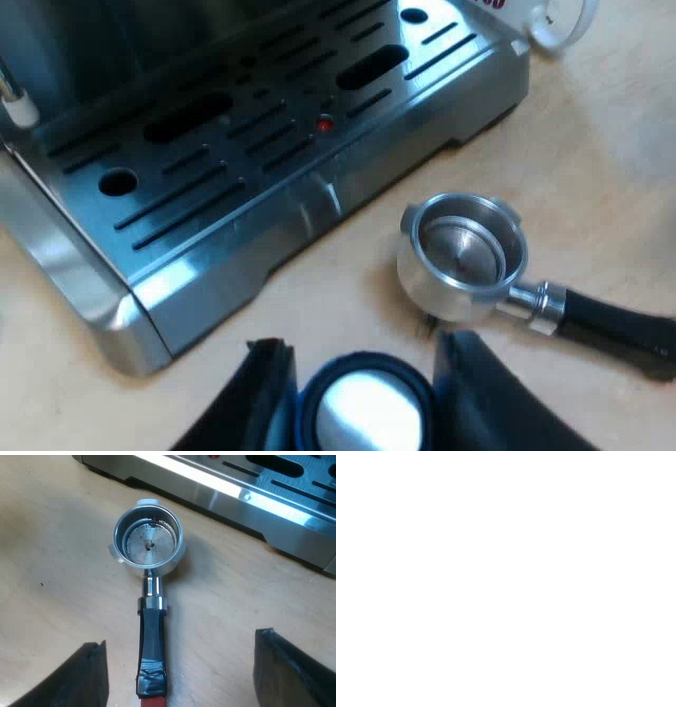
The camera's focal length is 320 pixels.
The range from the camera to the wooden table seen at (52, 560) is thirty-four centimetres.
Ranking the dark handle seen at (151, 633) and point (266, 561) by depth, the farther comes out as point (266, 561).
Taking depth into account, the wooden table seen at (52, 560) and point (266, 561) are twenty-two centimetres apart.
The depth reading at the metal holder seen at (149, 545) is twenty-nine centimetres.
